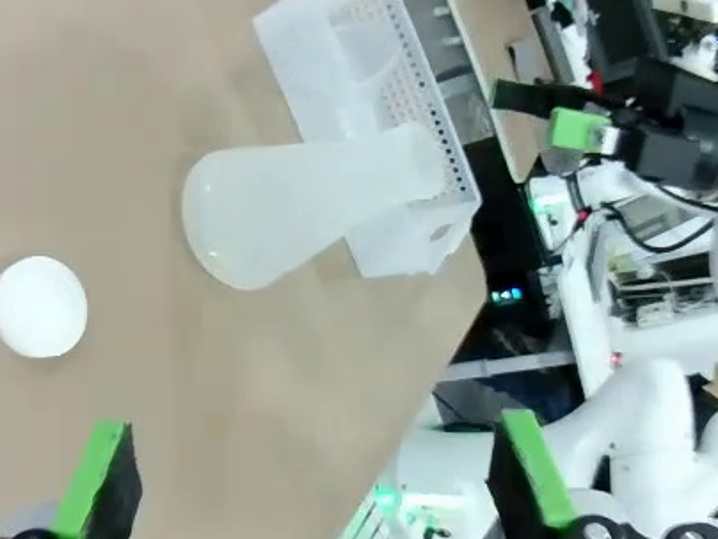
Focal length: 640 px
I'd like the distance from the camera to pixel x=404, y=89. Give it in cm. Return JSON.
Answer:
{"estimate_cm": 72.2}
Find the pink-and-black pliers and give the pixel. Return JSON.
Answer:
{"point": null}
